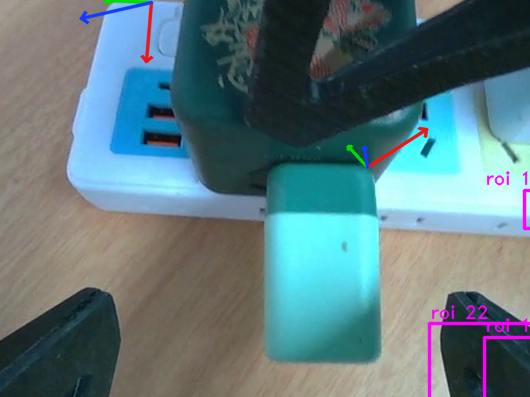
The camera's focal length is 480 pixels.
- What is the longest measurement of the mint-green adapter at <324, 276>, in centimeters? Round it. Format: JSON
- {"value_cm": 4}
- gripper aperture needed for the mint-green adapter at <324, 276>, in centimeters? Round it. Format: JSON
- {"value_cm": 3}
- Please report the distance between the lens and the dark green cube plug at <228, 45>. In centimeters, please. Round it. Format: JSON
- {"value_cm": 11}
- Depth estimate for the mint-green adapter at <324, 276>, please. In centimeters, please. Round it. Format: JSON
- {"value_cm": 10}
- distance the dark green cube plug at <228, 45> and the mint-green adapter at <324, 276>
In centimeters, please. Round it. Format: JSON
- {"value_cm": 6}
